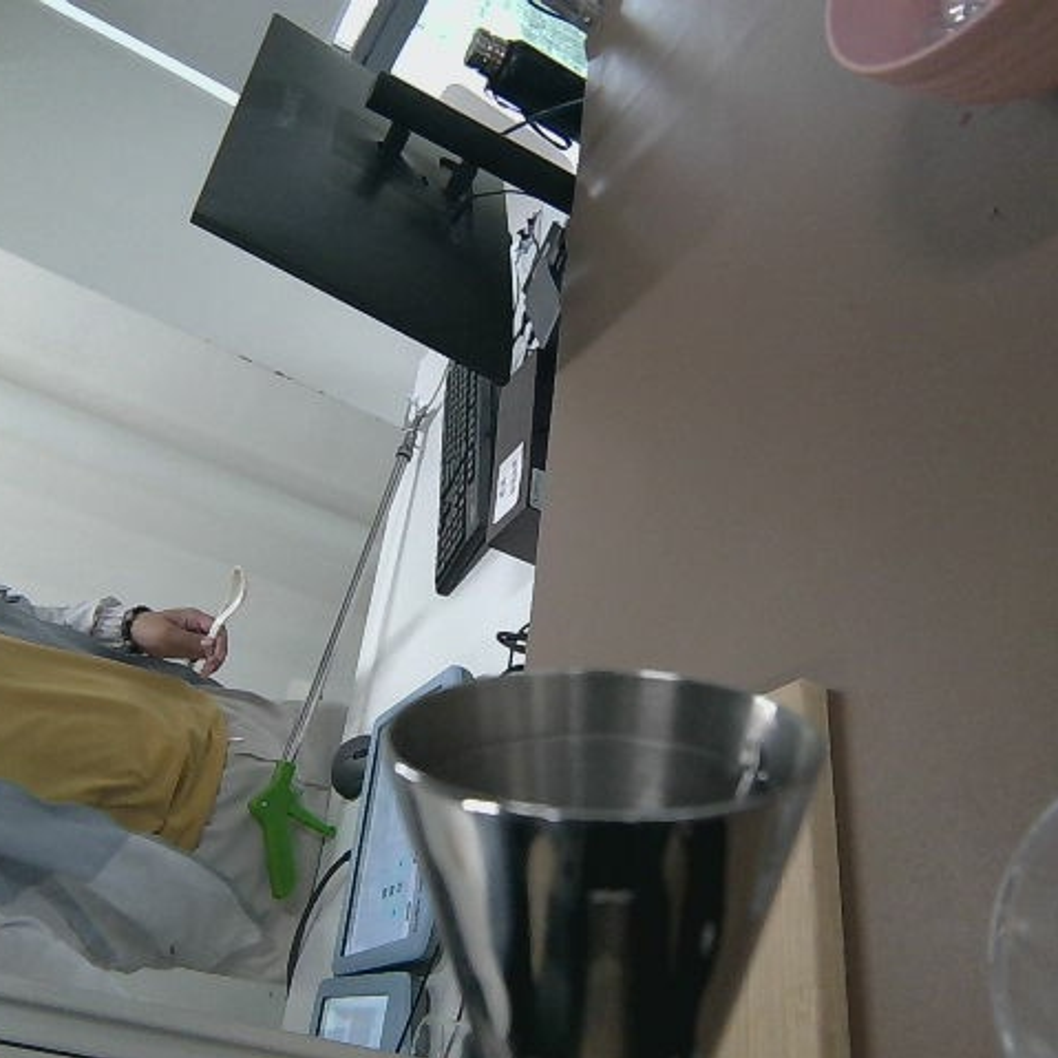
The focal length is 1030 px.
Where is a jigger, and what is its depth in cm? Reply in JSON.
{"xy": [599, 851], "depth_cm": 16.7}
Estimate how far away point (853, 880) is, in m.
0.44
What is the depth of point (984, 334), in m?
0.49
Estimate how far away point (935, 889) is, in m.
0.41
